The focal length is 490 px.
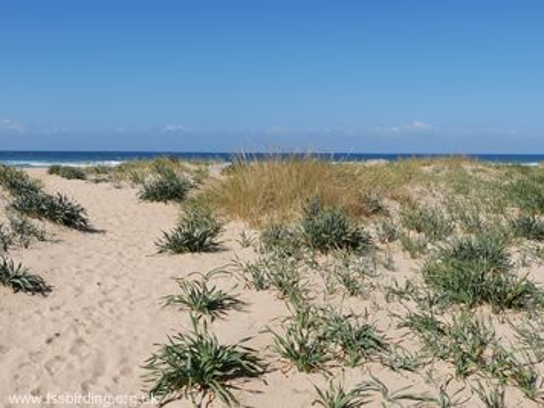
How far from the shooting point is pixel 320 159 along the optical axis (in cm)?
888

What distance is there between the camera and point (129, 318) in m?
4.04

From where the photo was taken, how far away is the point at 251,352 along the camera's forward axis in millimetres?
3491

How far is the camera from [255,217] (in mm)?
7505

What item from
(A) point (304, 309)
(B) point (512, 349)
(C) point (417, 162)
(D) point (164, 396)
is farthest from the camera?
(C) point (417, 162)

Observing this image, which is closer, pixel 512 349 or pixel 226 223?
pixel 512 349

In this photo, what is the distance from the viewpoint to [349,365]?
3359 millimetres

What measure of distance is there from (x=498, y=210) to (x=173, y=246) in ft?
17.9

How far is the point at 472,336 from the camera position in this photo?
3638mm

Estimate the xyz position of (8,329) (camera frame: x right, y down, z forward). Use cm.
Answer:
(-206, 100, 350)

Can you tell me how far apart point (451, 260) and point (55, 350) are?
3.49 meters

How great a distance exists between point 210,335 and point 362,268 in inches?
84.0

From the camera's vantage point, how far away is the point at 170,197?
10357 millimetres

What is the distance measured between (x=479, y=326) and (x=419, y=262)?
1876mm

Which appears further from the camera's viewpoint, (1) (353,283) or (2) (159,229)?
(2) (159,229)

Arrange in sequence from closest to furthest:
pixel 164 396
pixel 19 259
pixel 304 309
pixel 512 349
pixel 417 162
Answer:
pixel 164 396, pixel 512 349, pixel 304 309, pixel 19 259, pixel 417 162

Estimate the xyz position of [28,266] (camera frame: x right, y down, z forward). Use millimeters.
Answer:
(-2689, 702, 4987)

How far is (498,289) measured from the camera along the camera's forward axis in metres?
4.44

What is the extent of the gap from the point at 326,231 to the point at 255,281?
1550mm

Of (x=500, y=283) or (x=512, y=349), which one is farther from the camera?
(x=500, y=283)

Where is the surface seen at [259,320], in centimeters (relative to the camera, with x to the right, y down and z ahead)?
(-13, 95, 411)

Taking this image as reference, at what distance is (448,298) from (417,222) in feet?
9.44

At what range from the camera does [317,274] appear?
17.2 feet
